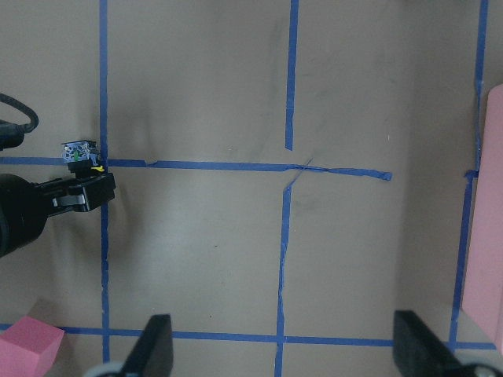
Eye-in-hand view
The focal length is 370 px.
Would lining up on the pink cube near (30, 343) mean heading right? no
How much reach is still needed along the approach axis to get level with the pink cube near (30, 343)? That'd be 11.3 inches.
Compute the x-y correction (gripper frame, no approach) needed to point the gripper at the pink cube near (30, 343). Go 11.9 inches left and 6.7 inches down.
